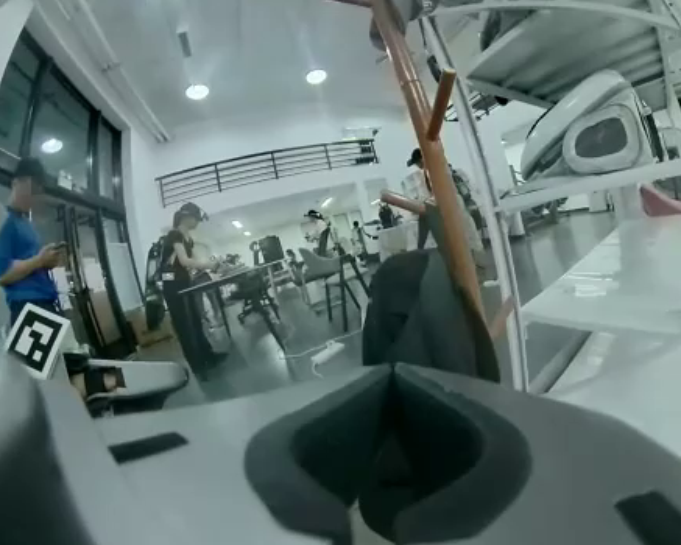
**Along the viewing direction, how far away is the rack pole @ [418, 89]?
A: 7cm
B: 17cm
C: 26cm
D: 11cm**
C: 26cm

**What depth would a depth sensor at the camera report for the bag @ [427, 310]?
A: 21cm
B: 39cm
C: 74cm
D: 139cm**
A: 21cm

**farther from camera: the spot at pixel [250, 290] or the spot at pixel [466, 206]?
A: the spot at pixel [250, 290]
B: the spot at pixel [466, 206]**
A: the spot at pixel [250, 290]

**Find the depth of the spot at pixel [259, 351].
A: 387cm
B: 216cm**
B: 216cm

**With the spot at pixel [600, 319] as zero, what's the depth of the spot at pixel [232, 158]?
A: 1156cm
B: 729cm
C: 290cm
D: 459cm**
D: 459cm

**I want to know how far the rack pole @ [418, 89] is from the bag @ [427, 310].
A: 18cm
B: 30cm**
B: 30cm

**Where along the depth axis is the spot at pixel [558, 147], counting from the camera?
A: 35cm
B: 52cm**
A: 35cm

